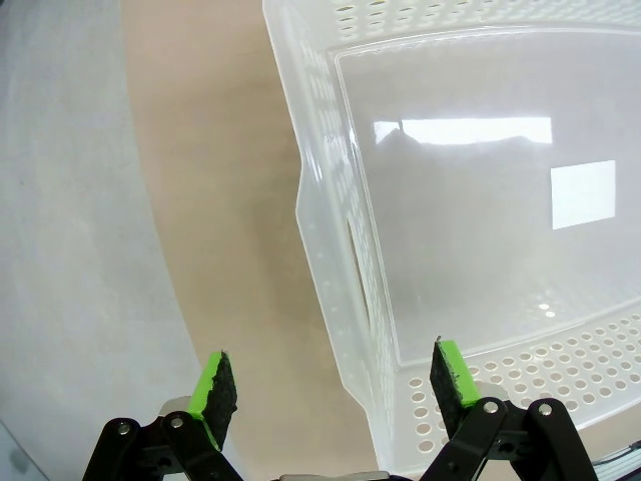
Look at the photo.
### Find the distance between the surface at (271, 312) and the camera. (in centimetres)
~20.8 cm.

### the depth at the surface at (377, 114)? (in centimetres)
~16.4 cm.

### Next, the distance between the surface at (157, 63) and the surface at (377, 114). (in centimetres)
~11.7 cm.

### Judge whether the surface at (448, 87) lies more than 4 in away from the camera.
Yes.

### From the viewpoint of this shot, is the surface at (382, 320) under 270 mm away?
Yes.

